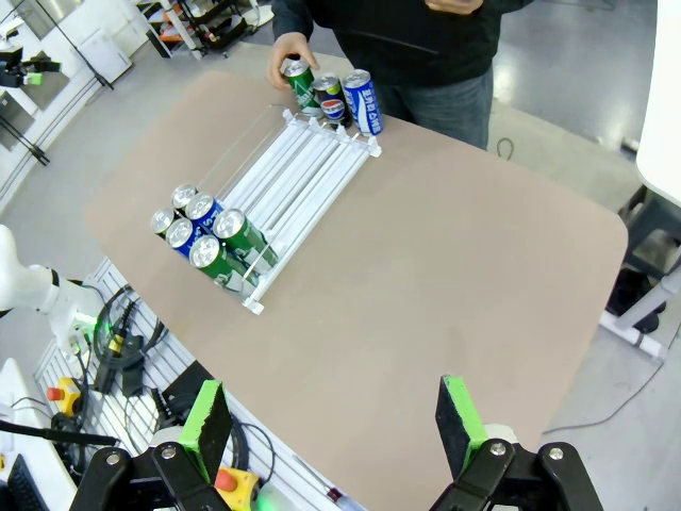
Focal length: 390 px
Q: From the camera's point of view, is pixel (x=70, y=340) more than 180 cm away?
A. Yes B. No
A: B.
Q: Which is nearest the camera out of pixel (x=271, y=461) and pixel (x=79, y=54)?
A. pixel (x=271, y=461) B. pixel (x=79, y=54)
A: A.
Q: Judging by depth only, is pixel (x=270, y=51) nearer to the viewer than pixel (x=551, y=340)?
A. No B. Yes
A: A.
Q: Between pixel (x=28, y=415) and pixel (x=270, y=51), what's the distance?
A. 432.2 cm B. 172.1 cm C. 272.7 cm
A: C.
